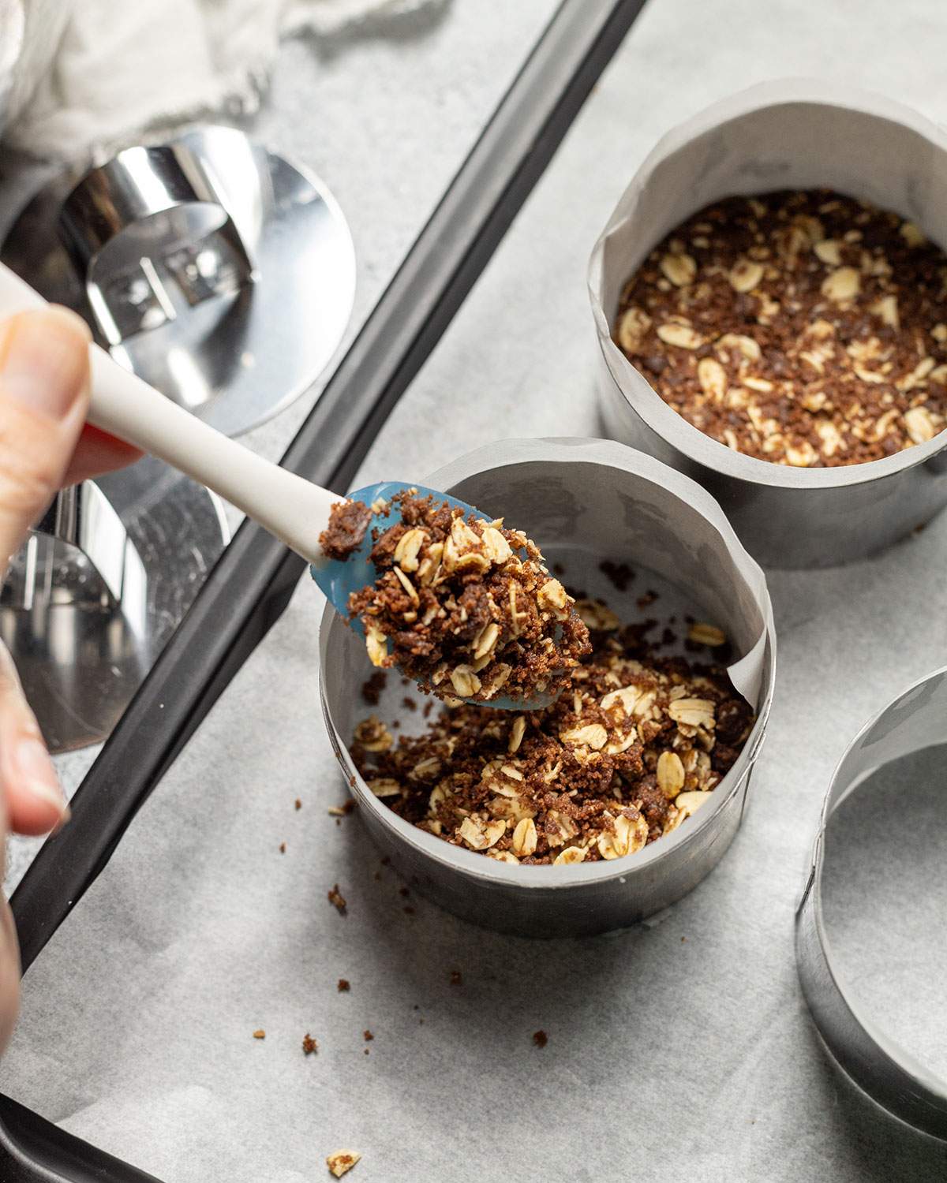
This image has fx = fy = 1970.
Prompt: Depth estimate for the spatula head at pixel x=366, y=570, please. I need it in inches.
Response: 15.6

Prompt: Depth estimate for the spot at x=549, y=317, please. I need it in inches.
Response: 19.5

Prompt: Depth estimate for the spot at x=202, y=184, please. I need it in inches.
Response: 18.5

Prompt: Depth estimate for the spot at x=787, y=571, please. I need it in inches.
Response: 18.7

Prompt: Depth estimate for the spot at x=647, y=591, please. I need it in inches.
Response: 18.5

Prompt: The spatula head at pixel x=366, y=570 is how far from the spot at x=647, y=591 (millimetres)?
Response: 96

